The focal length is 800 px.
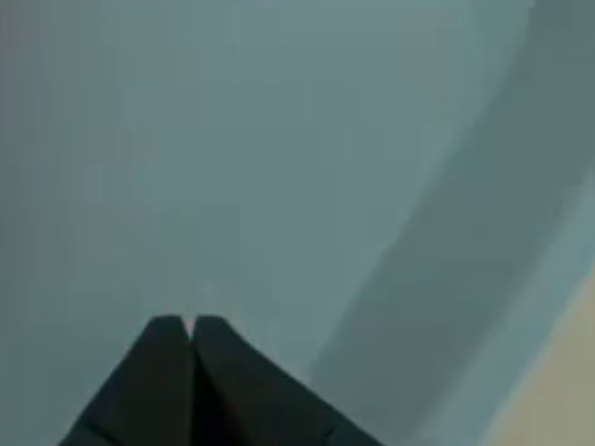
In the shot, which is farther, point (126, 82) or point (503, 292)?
point (503, 292)

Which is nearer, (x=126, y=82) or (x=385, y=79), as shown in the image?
(x=126, y=82)

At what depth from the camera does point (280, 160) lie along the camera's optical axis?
0.483 feet

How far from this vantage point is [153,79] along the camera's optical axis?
0.14 metres

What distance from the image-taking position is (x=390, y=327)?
0.15 metres

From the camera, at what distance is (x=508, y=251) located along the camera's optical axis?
16.4 cm

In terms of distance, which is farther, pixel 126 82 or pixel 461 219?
pixel 461 219

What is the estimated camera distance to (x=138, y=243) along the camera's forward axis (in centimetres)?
13.5

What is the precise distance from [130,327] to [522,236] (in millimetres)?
79

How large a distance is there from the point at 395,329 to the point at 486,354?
19mm

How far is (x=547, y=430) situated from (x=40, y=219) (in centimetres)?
10.8

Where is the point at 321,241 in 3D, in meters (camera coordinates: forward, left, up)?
(0.150, -0.004, -0.003)

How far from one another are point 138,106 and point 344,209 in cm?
4.3

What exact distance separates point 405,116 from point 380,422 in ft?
0.19

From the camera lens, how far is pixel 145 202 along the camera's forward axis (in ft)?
0.45

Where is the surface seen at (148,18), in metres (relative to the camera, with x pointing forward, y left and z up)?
(0.137, 0.026, 0.036)

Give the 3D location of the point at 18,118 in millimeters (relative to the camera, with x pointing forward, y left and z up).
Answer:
(127, 47, 18)

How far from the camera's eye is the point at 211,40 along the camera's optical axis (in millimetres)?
142

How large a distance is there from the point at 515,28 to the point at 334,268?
61 mm

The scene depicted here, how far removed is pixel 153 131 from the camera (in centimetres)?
13.7

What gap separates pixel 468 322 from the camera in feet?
0.53
